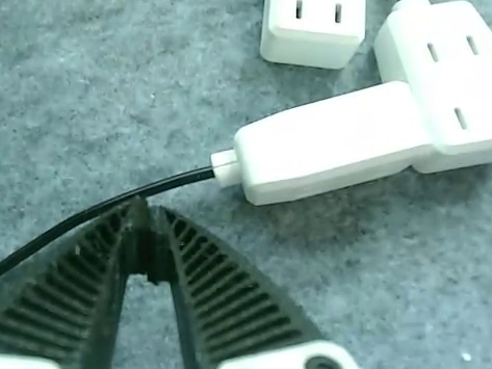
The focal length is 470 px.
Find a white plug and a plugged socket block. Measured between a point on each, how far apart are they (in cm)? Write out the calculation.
White plug: pixel (314, 15), depth ≈ 14.3 cm
Plugged socket block: pixel (439, 47), depth ≈ 13.8 cm
Difference across the image ≈ 3.7 cm
Depth difference = 14.3 − 13.8 = 0.5 cm
Straight-line distance = √(difference across the image² + depth difference²) = √(3.7² + 0.5²) = 3.7 cm
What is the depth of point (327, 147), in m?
0.124
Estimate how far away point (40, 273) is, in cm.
9.6
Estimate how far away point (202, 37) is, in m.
0.165
